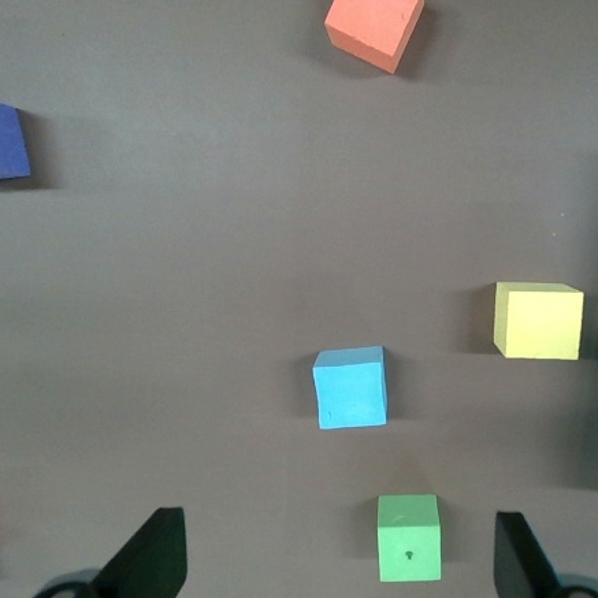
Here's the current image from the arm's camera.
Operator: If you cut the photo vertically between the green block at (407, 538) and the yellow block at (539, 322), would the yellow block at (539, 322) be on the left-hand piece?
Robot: no
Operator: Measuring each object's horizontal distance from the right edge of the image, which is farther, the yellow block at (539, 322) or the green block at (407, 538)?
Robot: the green block
